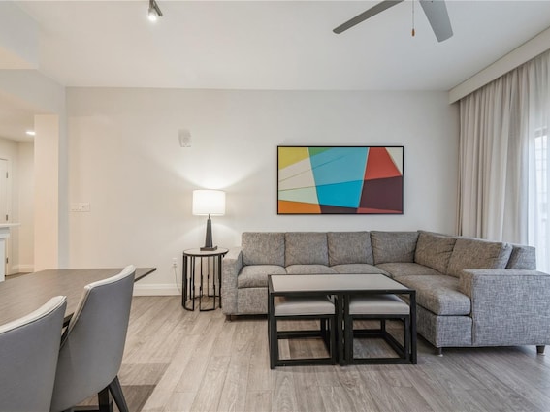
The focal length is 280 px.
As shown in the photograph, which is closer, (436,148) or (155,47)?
(155,47)

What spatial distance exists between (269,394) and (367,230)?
2.51 metres

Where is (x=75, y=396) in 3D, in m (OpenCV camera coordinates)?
(-0.79, 0.76, 1.11)

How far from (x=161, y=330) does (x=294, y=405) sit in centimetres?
155

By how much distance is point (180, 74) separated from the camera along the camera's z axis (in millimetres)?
3240

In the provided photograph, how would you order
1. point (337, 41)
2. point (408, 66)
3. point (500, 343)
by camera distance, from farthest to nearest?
point (408, 66) → point (337, 41) → point (500, 343)

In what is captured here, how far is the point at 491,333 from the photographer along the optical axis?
214 centimetres

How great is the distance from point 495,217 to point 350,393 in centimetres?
253

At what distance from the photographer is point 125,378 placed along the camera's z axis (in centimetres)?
189

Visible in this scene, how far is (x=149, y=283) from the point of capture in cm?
363

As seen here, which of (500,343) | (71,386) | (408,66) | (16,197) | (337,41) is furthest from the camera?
(16,197)

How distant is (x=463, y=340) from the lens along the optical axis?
2.14m

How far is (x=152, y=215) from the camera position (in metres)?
3.65

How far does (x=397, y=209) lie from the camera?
369 cm

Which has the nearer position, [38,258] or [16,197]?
[38,258]

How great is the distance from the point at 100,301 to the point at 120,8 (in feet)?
7.38

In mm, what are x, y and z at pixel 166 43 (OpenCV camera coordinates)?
(-1013, -1521, 2616)

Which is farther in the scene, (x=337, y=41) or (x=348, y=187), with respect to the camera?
(x=348, y=187)

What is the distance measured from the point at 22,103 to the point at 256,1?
2.86 m

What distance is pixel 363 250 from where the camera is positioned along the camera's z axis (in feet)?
11.2

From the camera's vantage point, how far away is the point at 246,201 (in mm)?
3693

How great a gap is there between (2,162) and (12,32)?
3725 mm

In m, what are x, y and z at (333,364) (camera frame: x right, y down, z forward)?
(0.42, 1.16, 2.03)
